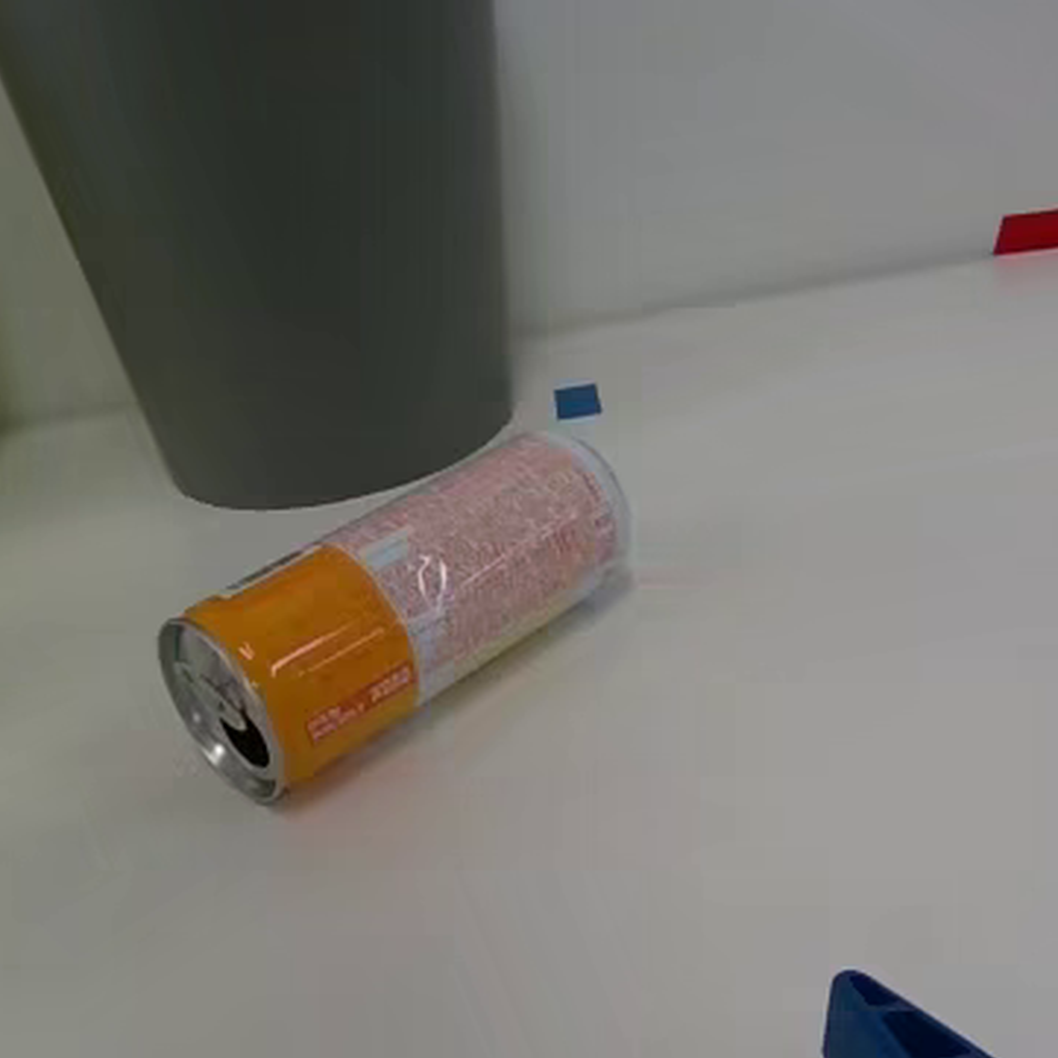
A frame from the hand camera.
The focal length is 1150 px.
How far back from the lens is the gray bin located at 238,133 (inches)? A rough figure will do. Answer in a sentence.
The camera is separated from the gray bin located at 238,133 by 15 inches.
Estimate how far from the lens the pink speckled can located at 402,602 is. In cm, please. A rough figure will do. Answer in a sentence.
From the viewpoint of this photo, the pink speckled can located at 402,602 is 29 centimetres away.
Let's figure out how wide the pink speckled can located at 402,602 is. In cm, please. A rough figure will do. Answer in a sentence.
Width-wise, the pink speckled can located at 402,602 comes in at 5 centimetres.
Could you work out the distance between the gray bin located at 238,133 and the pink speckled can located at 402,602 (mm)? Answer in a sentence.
From the gray bin located at 238,133 to the pink speckled can located at 402,602 it is 189 millimetres.
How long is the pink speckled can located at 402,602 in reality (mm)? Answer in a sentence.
The span of the pink speckled can located at 402,602 along its longest direction is 137 millimetres.
